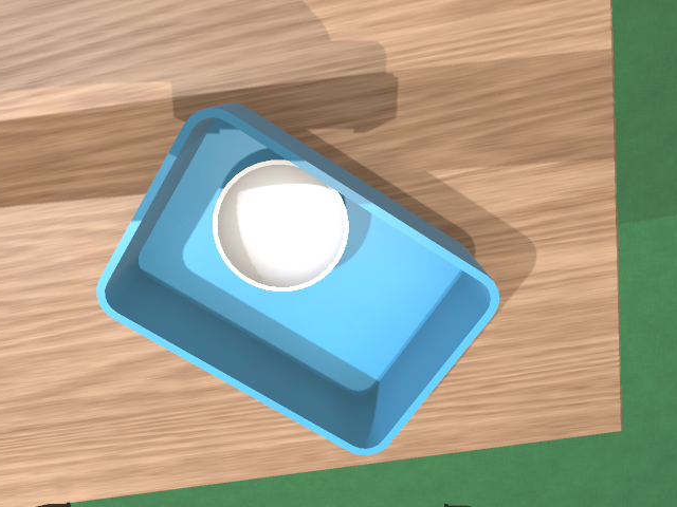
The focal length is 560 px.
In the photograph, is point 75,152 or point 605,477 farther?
point 605,477

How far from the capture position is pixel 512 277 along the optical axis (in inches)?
16.32

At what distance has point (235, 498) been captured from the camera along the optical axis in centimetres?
155.6

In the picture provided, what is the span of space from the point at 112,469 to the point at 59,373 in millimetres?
96

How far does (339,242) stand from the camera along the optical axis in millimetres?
375

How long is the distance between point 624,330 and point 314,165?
4.385ft

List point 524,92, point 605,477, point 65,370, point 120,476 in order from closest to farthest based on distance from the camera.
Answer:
point 524,92 → point 65,370 → point 120,476 → point 605,477

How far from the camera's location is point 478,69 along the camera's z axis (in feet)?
1.216

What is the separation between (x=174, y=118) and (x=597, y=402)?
0.381 metres

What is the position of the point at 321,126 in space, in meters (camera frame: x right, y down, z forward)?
(-0.012, -0.086, 0.378)

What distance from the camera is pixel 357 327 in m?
0.420

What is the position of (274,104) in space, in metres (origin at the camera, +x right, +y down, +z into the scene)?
(-0.043, -0.100, 0.373)

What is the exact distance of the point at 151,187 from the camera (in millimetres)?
318

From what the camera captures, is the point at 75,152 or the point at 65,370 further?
the point at 65,370

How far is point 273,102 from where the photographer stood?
373 millimetres

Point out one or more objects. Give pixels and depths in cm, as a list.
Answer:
- bowl (279, 226): 39.1 cm
- bin (317, 335): 42.1 cm

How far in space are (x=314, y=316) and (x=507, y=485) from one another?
136.8cm

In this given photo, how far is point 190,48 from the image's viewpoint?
36.1 cm
